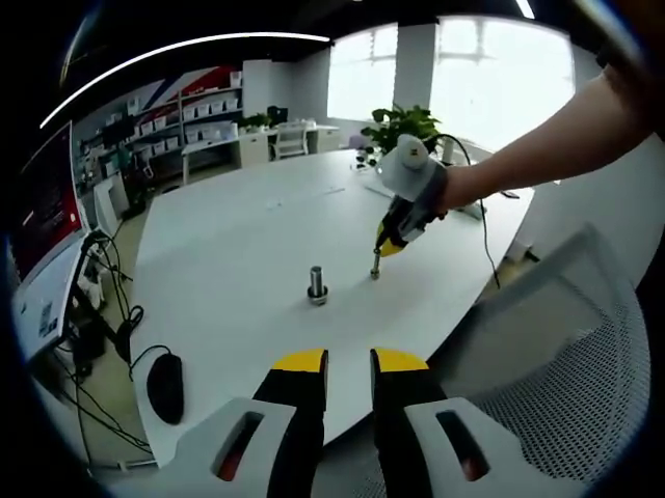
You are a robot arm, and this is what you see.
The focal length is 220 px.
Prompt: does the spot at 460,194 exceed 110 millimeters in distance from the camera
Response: yes

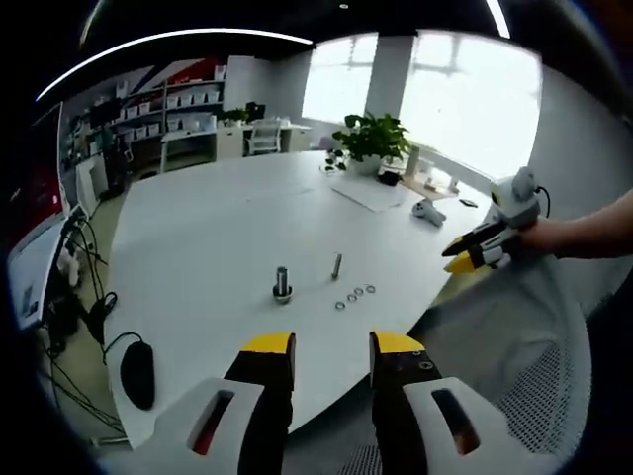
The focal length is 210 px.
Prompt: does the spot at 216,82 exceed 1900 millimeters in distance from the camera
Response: yes

